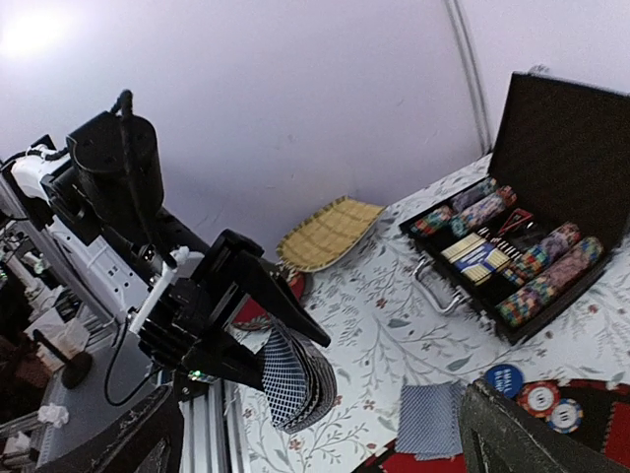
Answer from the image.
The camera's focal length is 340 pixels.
Tell me the distance from the camera to point (311, 269). Answer in cm. about 56.8 centimetres
So how far away from us is point (138, 290) in this picture in cm? about 45.1 centimetres
Is the gap between the camera and point (188, 403) smaller than 30 centimetres? no
What's the depth of point (226, 197) in this frame in cm? about 67.2 centimetres
